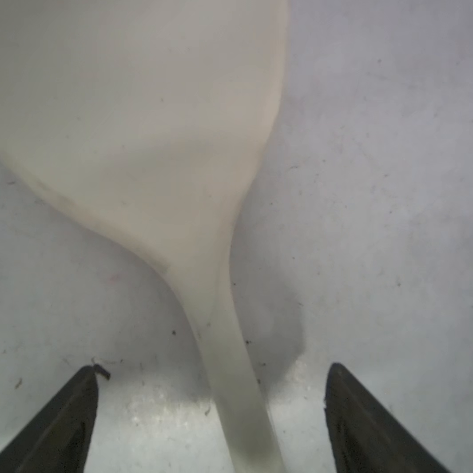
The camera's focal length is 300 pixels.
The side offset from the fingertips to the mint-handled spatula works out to 3 cm to the left.
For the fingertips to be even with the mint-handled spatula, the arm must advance 4 cm.
